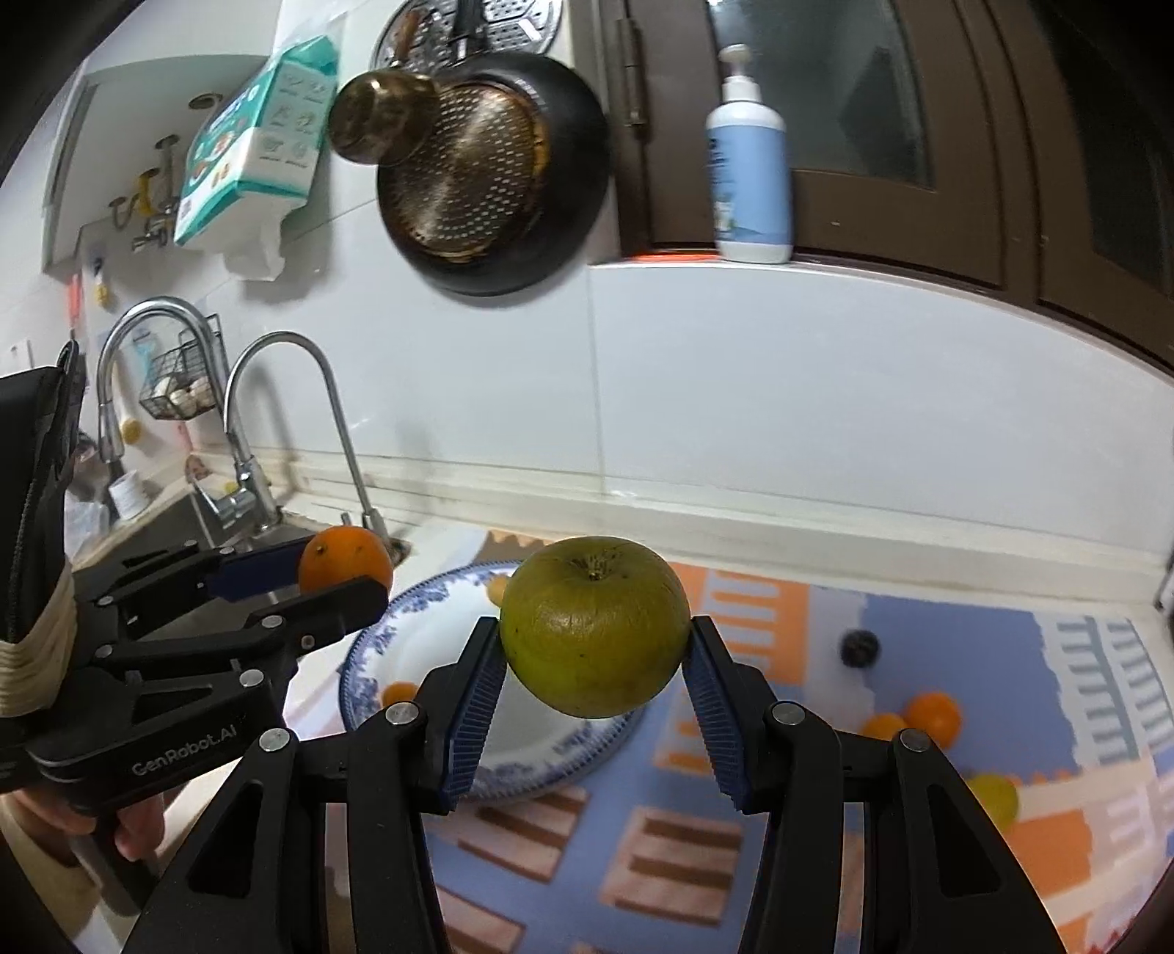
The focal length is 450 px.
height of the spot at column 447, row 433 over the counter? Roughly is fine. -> 9 centimetres
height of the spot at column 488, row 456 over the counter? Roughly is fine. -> 7 centimetres
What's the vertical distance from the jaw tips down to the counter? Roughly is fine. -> 15 centimetres
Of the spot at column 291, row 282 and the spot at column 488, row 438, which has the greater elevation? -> the spot at column 291, row 282
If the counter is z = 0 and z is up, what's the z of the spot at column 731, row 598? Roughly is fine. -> 0 centimetres
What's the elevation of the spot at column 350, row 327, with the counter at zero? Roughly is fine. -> 22 centimetres
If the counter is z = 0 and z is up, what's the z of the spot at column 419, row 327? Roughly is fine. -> 20 centimetres
